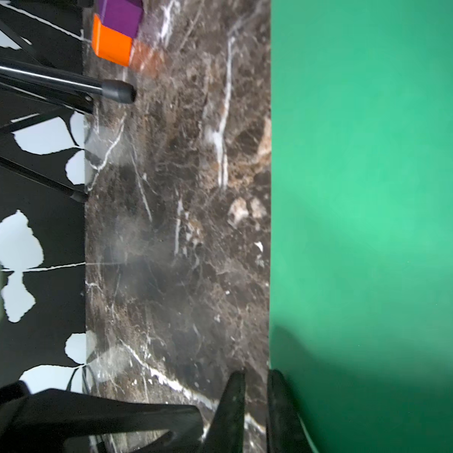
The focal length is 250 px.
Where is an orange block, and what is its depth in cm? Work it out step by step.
Pixel: (110, 43)
Edges: (99, 57), (116, 31)
Span in pixels = √((116 − 99)² + (57 − 31)²) = 31 px
True span ≈ 2.8 cm
Distance = focal length × true span / span in pixels = 250 × 2.8 / 31 = 22.6 cm
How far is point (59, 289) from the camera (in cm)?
50.3
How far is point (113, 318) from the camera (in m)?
0.331
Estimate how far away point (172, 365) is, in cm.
19.4
